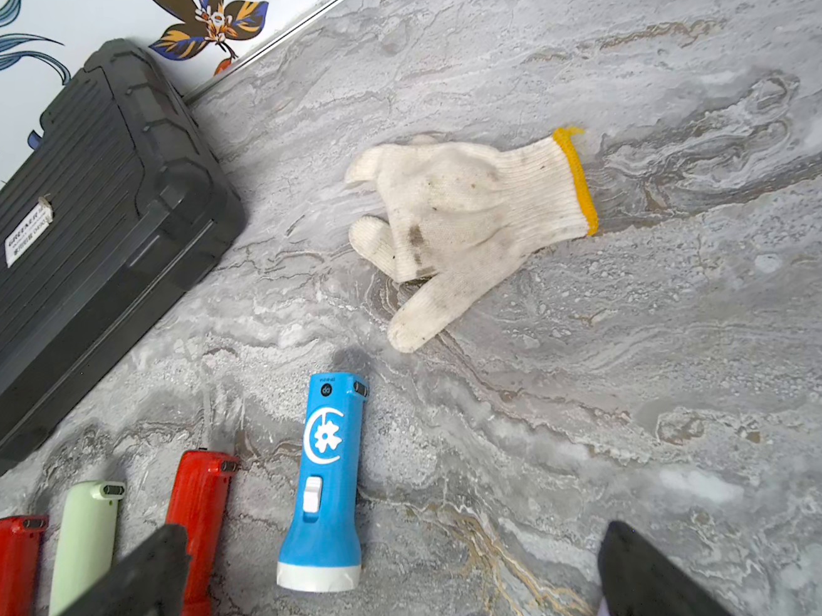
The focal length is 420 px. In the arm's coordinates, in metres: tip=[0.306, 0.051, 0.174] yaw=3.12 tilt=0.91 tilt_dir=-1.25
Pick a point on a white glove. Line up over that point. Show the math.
White glove: at (480, 205)
Going straight down, the gripper lands at: (512, 512)
Error right in the image ≈ -0.002 m
Error up in the image ≈ 0.175 m
Image right, in the arm's axes = (cos(yaw), sin(yaw)) = (cos(3.12), sin(3.12)) = (-1.000, 0.022)
Image up, in the arm's axes = (-sin(yaw), cos(yaw)) = (-0.022, -1.000)
Move = error right · image right + error up · image up = -0.002 · (-1.000, 0.022) + 0.175 · (-0.022, -1.000) = (-0.002, -0.175) m
Goal = tip + move = (0.306, 0.051) + (-0.002, -0.175) = (0.304, -0.124) m
Distance to move = √((-0.002)² + (-0.175)²) = 0.175 m
Lined up before the move (within 0.02 m)? 0.175 ≥ 0.02, so no
